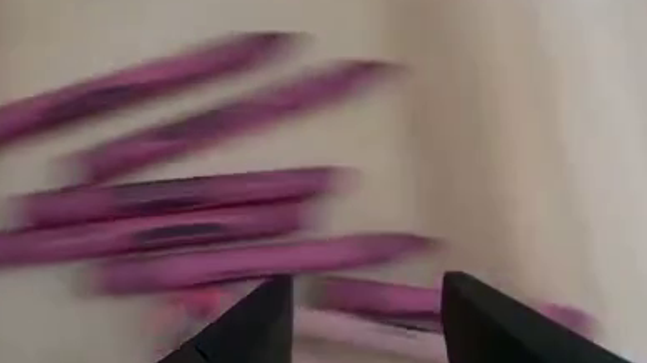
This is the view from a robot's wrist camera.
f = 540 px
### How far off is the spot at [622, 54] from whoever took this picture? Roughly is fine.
Approx. 0.19 m.

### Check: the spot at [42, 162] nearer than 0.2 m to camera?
Yes.

